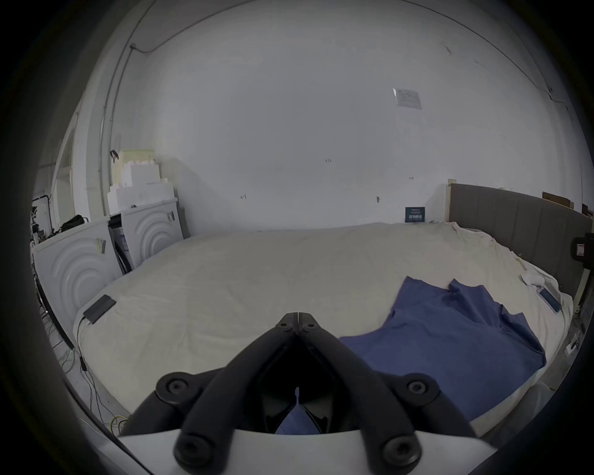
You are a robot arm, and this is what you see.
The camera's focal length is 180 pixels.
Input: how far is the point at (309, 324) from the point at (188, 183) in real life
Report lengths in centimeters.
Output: approx 161.7 cm
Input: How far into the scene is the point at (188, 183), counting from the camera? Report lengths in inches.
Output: 50.8 in from the camera.
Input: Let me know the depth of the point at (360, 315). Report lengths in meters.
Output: Depth: 0.379 m.
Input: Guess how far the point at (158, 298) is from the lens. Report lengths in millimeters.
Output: 464 mm.
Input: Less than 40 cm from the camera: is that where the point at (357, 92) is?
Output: No.
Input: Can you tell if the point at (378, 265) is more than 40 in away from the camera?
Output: No.
